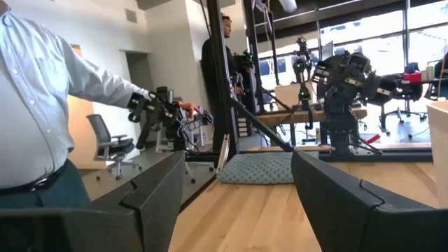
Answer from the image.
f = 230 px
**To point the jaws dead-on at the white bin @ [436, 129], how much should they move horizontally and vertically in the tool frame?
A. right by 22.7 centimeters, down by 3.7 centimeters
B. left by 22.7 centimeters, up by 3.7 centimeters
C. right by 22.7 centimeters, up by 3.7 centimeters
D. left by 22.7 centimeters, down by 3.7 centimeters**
A

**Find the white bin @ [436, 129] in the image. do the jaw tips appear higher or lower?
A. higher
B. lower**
B

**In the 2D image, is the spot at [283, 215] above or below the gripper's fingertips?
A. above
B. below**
B

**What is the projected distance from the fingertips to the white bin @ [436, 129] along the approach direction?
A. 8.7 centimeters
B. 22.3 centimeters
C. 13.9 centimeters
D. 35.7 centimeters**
C

